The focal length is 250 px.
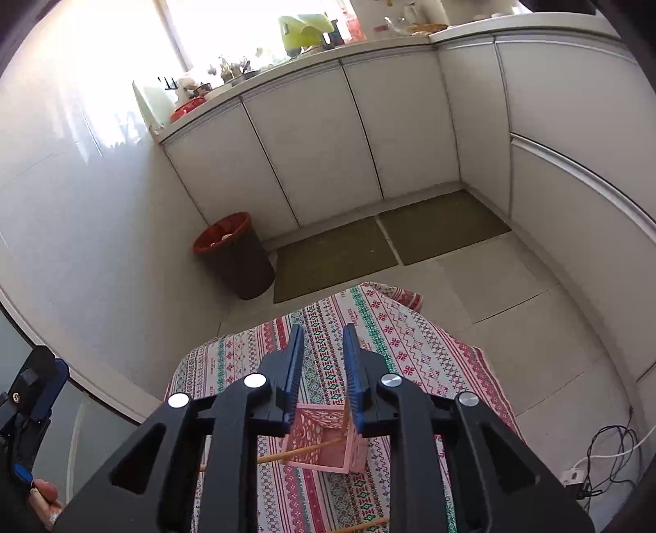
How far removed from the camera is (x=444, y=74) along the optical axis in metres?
0.708

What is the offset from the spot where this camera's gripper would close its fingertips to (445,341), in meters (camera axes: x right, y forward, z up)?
(0.194, 0.232, -0.076)

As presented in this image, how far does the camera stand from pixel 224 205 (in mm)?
1058

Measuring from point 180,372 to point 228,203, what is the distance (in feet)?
2.578

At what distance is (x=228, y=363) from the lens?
471 mm

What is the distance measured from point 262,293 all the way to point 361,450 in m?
0.866

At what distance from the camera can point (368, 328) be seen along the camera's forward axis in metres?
0.432

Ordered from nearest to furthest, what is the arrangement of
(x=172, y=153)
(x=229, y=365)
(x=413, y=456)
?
(x=413, y=456) < (x=229, y=365) < (x=172, y=153)

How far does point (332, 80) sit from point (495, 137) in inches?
24.69

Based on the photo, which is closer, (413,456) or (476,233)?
(413,456)

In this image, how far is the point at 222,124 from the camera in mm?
824

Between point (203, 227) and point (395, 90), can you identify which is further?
point (203, 227)

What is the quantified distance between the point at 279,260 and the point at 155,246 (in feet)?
1.915

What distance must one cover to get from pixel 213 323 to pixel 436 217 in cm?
105.0

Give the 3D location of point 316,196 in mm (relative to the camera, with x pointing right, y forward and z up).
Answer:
(-32, 1080, 328)

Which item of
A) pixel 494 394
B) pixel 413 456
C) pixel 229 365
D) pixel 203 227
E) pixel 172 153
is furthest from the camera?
pixel 203 227

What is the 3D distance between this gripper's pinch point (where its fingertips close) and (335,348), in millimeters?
309

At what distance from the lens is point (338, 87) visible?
77.4 cm

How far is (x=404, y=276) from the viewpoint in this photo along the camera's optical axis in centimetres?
85.1

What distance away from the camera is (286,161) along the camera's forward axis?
3.150ft

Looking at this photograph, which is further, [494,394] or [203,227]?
[203,227]

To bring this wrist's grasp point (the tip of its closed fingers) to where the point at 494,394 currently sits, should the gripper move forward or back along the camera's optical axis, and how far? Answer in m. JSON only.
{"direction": "forward", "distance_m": 0.142}

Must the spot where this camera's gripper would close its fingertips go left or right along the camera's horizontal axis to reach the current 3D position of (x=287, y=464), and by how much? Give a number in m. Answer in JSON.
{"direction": "left", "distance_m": 0.040}

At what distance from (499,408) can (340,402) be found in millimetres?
241

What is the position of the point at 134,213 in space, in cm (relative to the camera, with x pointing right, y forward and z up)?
(-62.1, 64.2, 19.0)

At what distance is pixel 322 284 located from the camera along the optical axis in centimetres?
96.7

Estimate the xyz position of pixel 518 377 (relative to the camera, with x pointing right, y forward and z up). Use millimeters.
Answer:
(489, 454, -268)
